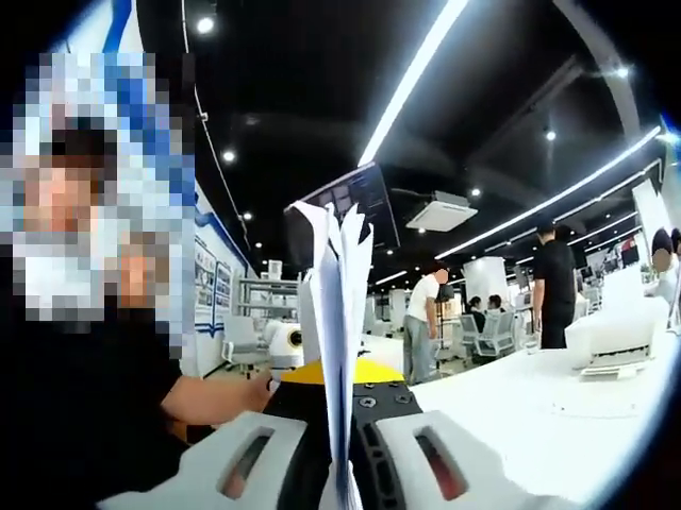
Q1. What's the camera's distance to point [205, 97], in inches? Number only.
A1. 59.5

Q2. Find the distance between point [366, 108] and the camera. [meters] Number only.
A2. 1.927

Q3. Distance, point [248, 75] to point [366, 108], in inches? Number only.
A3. 48.6

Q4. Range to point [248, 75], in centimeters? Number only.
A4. 142.4

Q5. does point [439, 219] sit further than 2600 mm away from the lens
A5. yep

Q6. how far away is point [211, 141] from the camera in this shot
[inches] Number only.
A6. 83.1

